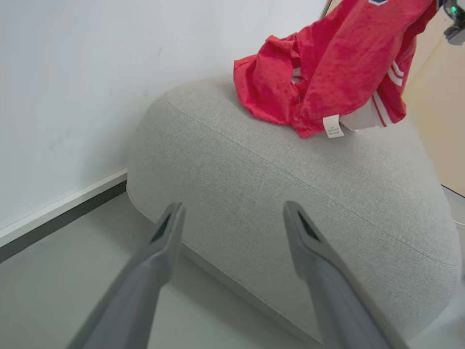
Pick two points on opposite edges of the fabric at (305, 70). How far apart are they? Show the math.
Real span ≈ 24.3 cm
Endpoints: (233, 81), (412, 56)
Span in pixels = sqrt((412 - 233)^2 + (81 - 56)^2) = 181 px
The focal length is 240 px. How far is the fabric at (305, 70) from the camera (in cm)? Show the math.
Depth = focal length * real span / span in pixels = 240 * 24.3 / 181 = 32.2 cm
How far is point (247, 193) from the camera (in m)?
0.347
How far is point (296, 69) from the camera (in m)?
0.385
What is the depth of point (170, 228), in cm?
9.1
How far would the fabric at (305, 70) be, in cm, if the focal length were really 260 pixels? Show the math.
Depth = focal length * real span / span in pixels = 260 * 24.3 / 181 = 34.9 cm
